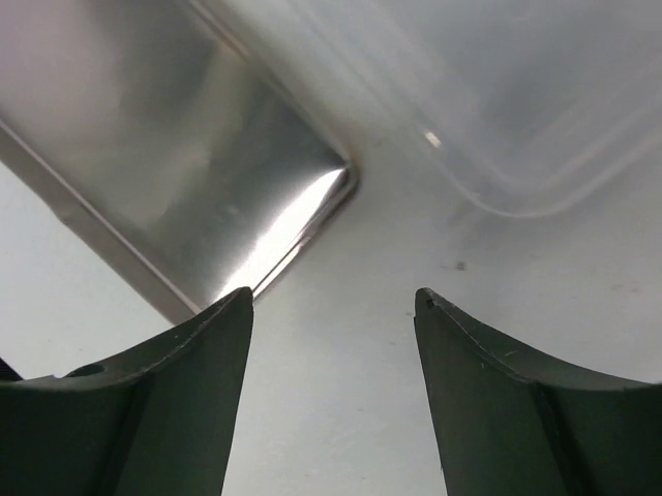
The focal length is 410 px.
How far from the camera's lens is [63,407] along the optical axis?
0.048 meters

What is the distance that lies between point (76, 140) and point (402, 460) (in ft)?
0.714

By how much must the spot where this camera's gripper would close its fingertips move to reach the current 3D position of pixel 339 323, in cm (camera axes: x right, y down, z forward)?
(0.3, 1.6, 3.1)

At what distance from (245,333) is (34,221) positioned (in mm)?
152

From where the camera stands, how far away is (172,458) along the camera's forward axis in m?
0.078

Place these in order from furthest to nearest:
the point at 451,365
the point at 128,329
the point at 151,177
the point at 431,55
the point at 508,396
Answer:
the point at 128,329, the point at 151,177, the point at 431,55, the point at 451,365, the point at 508,396

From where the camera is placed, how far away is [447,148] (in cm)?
14.8

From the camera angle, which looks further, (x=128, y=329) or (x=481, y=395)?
(x=128, y=329)

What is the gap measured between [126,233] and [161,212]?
0.025 m

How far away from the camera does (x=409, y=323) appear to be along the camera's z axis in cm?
17.2

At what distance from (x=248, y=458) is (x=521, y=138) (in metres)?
0.207

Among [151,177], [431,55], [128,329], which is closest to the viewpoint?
[431,55]

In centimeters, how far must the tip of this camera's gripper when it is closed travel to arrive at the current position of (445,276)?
4.7

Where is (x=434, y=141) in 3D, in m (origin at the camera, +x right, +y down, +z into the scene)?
(0.036, -0.040, 0.148)

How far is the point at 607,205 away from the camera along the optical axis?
0.460 feet

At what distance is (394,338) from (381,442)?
0.058m

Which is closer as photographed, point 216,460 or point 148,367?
point 148,367

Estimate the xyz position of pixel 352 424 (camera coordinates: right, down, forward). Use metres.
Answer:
(0.008, 0.084, 0.196)

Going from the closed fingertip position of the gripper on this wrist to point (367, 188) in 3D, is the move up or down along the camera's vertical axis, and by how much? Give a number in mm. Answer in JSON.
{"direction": "up", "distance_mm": 41}

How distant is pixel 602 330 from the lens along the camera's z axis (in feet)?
0.501

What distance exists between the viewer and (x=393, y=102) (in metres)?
0.148

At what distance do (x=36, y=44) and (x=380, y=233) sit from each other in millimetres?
173

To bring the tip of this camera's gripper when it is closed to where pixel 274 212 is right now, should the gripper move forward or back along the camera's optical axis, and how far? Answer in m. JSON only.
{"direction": "forward", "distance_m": 0.023}

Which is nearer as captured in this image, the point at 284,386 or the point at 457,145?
the point at 457,145

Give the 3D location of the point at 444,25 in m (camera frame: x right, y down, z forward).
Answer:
(0.037, -0.077, 0.136)

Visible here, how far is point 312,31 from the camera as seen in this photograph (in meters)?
0.148

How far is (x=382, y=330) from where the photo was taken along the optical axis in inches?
6.94
